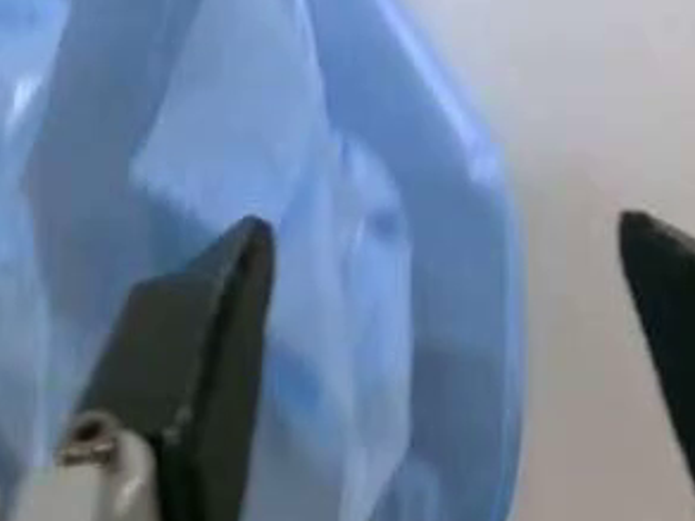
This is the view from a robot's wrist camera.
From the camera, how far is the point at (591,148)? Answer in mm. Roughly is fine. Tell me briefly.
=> The distance from the camera to the point at (591,148) is 482mm.
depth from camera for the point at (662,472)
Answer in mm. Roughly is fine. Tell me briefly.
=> The camera is separated from the point at (662,472) by 571mm.
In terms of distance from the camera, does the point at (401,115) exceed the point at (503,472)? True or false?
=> false
